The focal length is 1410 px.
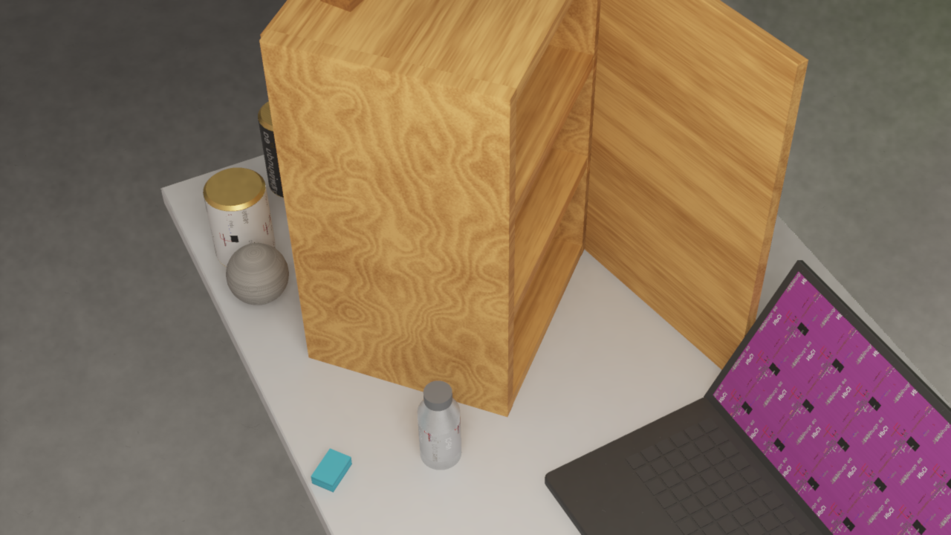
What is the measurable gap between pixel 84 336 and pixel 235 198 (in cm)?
96.0

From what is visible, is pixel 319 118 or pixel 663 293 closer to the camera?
pixel 319 118

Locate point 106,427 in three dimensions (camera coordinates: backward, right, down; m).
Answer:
(-2.364, -0.617, 0.268)

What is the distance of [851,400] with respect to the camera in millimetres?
1427

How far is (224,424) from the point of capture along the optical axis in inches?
93.10

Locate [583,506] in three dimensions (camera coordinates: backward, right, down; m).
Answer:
(-1.476, 0.113, 0.250)

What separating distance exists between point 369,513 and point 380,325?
202 mm

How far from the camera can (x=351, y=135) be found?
1342 mm

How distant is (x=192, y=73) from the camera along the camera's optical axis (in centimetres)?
299.9

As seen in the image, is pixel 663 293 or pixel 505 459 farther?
pixel 663 293

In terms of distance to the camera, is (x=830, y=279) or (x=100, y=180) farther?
(x=100, y=180)

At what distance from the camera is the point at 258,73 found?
2.996 metres

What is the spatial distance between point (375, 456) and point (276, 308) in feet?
0.825

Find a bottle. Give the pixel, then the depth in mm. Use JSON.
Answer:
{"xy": [439, 426], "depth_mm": 1468}

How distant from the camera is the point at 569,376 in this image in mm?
1609

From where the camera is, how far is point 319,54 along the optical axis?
1.282 meters

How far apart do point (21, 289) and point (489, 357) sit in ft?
4.484

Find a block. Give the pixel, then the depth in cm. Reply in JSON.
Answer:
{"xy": [331, 469], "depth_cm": 150.9}

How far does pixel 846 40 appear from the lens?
3.048 m
